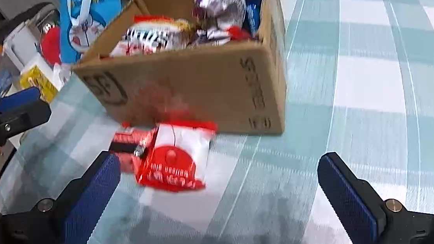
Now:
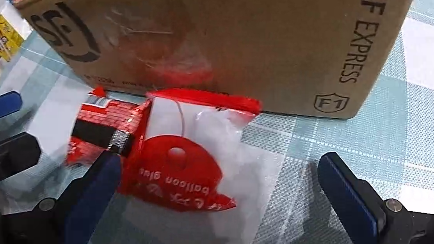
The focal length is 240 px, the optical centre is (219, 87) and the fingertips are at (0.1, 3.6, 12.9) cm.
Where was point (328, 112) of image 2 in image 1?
[263, 129]
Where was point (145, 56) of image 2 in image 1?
[154, 102]
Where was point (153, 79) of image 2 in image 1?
[159, 115]
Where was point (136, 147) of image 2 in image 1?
[149, 154]
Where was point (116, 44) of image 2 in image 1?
[137, 95]
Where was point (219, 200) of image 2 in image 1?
[194, 180]
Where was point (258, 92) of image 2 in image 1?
[216, 119]
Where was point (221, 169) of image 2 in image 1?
[195, 162]
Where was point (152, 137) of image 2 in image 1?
[157, 147]
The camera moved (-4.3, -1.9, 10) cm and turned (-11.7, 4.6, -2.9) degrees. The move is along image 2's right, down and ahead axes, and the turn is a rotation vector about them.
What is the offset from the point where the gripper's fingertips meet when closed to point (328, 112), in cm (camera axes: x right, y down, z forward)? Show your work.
Same point in image 1: (263, 129)
Lens distortion: too large to triangulate
Depth by eye ≈ 13.7 cm
Right of the camera ≈ 6.8 cm
Down from the camera ≈ 1.6 cm
Offset = (right, down, depth) − fingertips = (6.8, 1.6, 13.7) − (0.1, 3.6, 12.9) = (6.7, -2.0, 0.8) cm
Between the fingers? no
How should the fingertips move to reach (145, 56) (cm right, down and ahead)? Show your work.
Same point in image 1: (154, 102)
Lens distortion: too large to triangulate
Depth by eye ≈ 12.8 cm
Right of the camera ≈ -4.1 cm
Down from the camera ≈ -1.7 cm
Offset = (right, down, depth) − fingertips = (-4.1, -1.7, 12.8) − (0.1, 3.6, 12.9) = (-4.2, -5.3, -0.1) cm
Between the fingers? no
